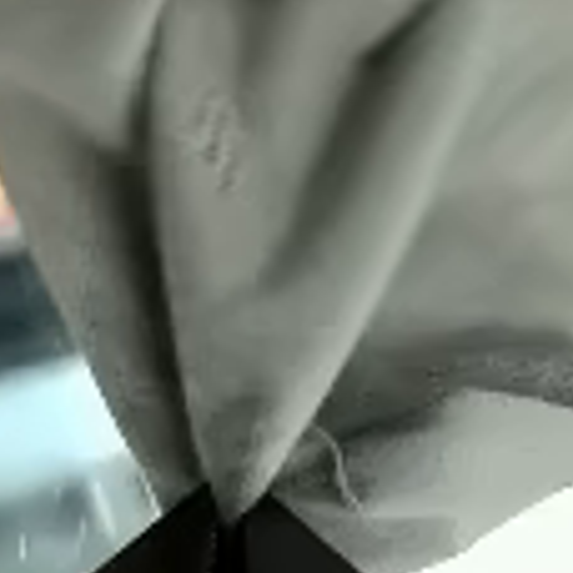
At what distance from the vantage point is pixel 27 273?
27.9 cm

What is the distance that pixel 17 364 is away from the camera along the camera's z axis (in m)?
0.295

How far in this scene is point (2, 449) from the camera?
0.312 meters

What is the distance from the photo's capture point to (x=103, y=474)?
329 mm

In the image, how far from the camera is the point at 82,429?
1.035 ft

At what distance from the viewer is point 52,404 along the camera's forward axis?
12.08 inches

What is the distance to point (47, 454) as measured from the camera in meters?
0.318

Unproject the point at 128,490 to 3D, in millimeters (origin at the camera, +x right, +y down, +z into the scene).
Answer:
(-44, 57, 336)

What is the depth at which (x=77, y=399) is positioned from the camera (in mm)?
308

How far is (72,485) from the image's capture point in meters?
0.328
